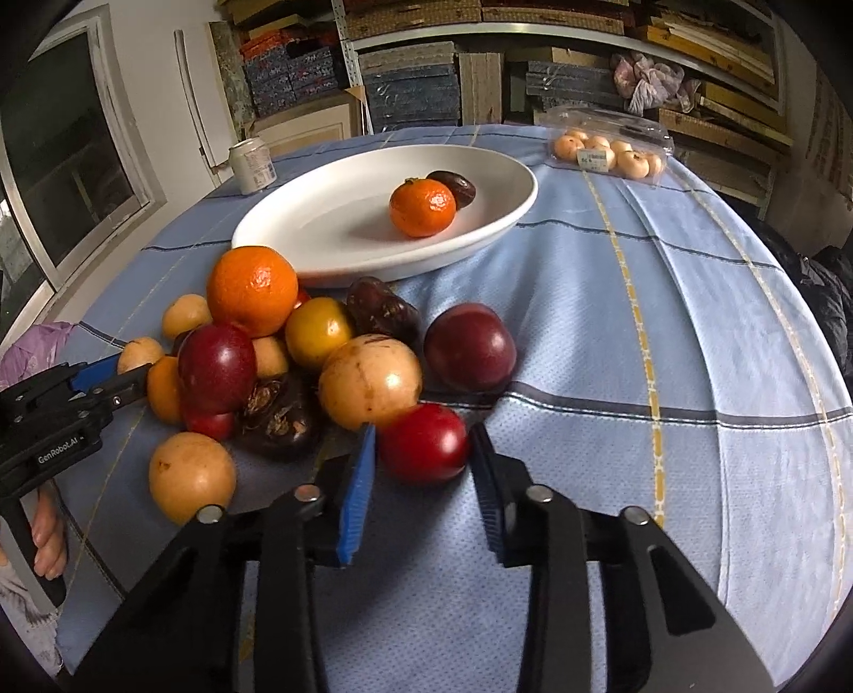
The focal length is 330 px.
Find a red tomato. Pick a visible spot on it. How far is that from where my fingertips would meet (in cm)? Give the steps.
Where the fingertips would meet: pixel (424, 441), depth ~ 12.9 cm
Red tomato: pixel (425, 446), depth ~ 10.8 cm
Forward = object depth - fingertip depth = 10.8 - 12.9 = -2.1 cm
Right of the fingertips ~ 0.0 cm
Down from the fingertips ~ -0.4 cm
Distance = sqrt(forward**2 + right**2 + down**2) = sqrt((-2.1)**2 + 0.0**2 + (-0.4)**2) = 2.1 cm
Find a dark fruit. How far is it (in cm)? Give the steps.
Position in the image: (469, 347)
Edges: (444, 312), (494, 388)
Size in pixels = sqrt((494 - 444)**2 + (388 - 312)**2) = 91 px
Actual size ~ 3.8 cm
Distance = focal length * actual size / size in pixels = 330 * 3.8 / 91 = 13.8 cm
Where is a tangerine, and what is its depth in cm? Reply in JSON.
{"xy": [421, 208], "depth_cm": 20.3}
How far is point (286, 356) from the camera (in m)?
0.157
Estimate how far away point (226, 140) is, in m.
1.135
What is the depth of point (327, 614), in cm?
8.9
